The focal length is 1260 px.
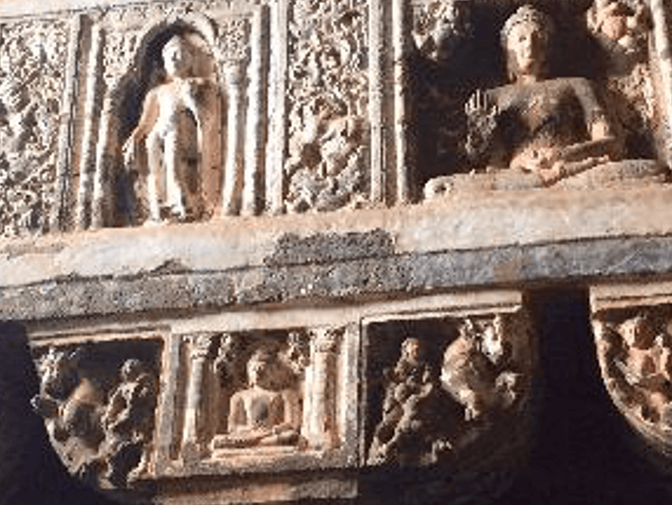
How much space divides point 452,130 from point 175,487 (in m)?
1.89

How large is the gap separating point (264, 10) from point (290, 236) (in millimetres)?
1221

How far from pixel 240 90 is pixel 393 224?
1028mm

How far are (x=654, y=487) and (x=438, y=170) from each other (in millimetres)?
1799

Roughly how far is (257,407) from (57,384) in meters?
0.79

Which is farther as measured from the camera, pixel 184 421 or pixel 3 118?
pixel 3 118

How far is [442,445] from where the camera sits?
4287 millimetres

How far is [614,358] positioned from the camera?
437 cm

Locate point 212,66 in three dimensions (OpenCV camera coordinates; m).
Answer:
(-0.54, -0.80, 5.48)

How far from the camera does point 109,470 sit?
178 inches

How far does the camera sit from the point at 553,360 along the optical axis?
191 inches

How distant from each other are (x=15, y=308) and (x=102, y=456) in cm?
72

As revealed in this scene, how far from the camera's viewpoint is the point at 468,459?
4.30 meters

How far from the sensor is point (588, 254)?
4507 mm

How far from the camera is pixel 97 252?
4.96 m

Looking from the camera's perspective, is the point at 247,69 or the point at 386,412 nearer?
the point at 386,412

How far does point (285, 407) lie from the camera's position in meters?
4.53

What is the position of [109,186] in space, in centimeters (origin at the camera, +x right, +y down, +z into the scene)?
(-95, -27, 525)

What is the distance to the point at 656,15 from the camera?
5.15 meters

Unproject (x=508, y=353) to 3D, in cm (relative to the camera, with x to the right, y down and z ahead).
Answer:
(60, 35, 441)

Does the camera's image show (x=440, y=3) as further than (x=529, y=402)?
Yes
